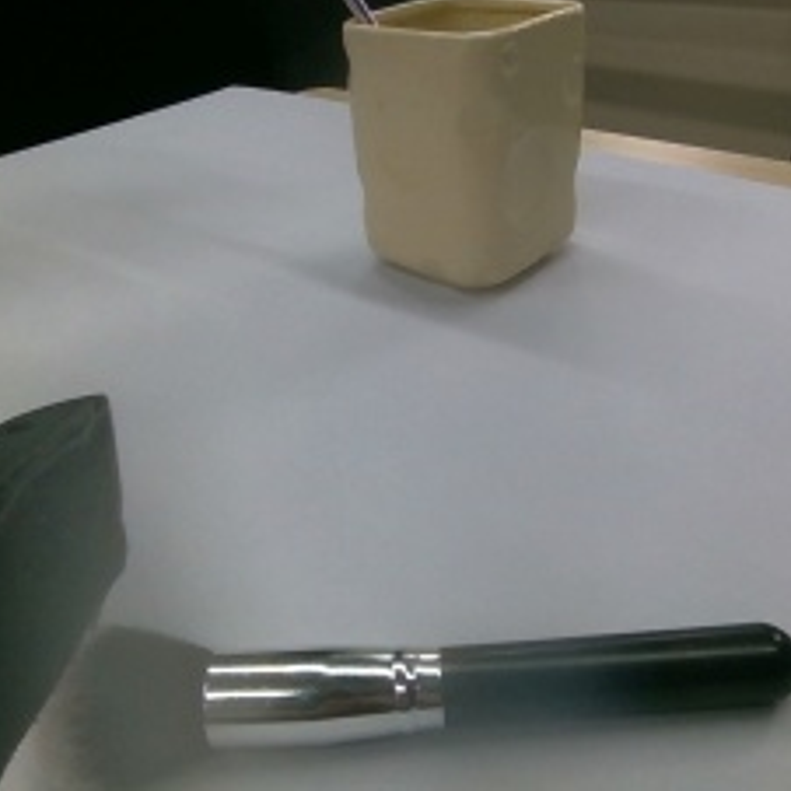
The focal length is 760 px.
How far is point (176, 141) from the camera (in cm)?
56.5
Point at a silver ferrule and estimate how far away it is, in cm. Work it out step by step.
Location: (309, 694)
Edges: (204, 701), (438, 693)
Size in pixels = √((438 - 204)² + (701 - 693)²) = 234 px
Real size ≈ 5.0 cm
Distance from the camera = focal length × real size / size in pixels = 760 × 5.0 / 234 = 16.2 cm
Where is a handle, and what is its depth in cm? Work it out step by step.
Location: (617, 677)
Edges: (618, 634), (625, 714)
Size in pixels = √((625 - 618)² + (714 - 634)²) = 80 px
Real size ≈ 1.6 cm
Distance from the camera = focal length × real size / size in pixels = 760 × 1.6 / 80 = 15.2 cm
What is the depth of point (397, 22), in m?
0.33
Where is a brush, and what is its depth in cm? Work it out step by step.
Location: (169, 698)
Edges: (68, 707), (775, 703)
Size in pixels = √((775 - 68)² + (707 - 703)²) = 707 px
Real size ≈ 16.3 cm
Distance from the camera = focal length × real size / size in pixels = 760 × 16.3 / 707 = 17.5 cm
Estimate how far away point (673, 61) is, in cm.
146.3
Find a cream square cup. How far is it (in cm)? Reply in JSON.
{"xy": [467, 61], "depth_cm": 27.6}
